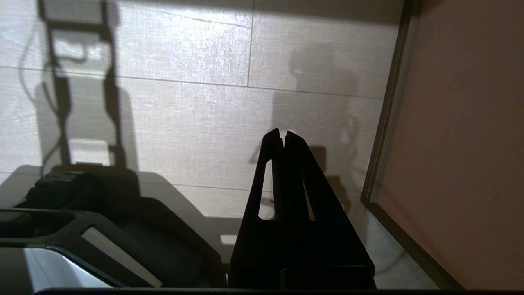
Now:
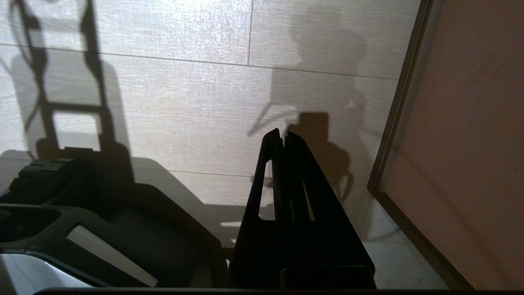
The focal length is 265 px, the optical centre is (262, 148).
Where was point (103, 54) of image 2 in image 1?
[118, 77]
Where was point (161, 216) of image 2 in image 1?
[163, 229]
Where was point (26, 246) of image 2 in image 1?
[46, 241]
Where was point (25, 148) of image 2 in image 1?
[39, 163]
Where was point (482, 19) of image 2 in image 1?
[446, 44]
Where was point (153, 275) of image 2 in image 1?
[158, 278]
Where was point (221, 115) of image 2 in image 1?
[223, 132]
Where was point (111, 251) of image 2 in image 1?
[120, 252]
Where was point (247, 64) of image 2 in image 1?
[247, 85]
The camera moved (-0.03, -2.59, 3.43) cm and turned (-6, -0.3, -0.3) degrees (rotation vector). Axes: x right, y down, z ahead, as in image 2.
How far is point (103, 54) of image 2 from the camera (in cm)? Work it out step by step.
In image 1: (118, 77)
Lens distortion: small
With the camera's turn undone = (118, 77) rotated by (6, 0.3, 0.3) degrees = (115, 46)
Parallax in x = 115 - 103 = 12 px
Pixels from centre = 115 - 262 = -147 px
Depth = (focal length * move right - pixels from centre * move ahead) / parallax = (265 * (-0.03) - (-147) * 3.43) / 12 = (-7.95 - (-504.21)) / 12 = 496.26 / 12 = 41.4 cm
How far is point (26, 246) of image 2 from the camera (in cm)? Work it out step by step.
In image 1: (46, 241)
Lens distortion: small
With the camera's turn undone = (46, 241) rotated by (6, 0.3, 0.3) degrees = (54, 209)
Parallax in y = 209 - 246 = -37 px
Pixels from centre = 209 - 148 = 61 px
Depth = (focal length * move down - pixels from centre * move ahead) / parallax = (265 * (-2.59) - 61 * 3.43) / (-37) = (-686.35 - 209.23) / (-37) = -895.58 / (-37) = 24.2 cm
